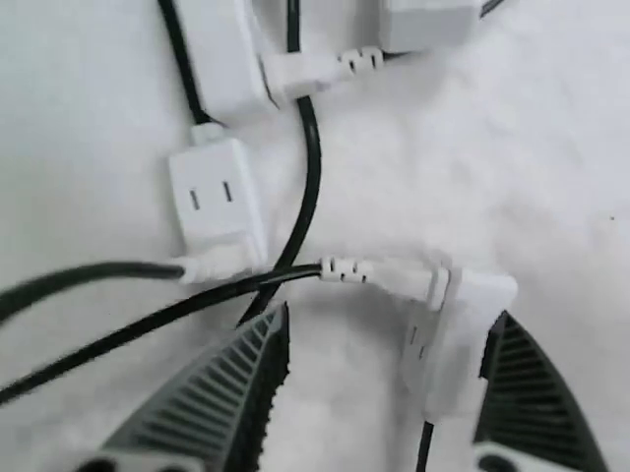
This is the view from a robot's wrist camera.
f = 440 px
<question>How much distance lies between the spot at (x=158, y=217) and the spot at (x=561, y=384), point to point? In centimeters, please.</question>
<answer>14.7 centimeters</answer>
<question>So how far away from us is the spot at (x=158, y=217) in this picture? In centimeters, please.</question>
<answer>The depth is 17.7 centimeters.</answer>
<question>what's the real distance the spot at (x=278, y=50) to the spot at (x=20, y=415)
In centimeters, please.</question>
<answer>Looks like 18.5 centimeters.</answer>
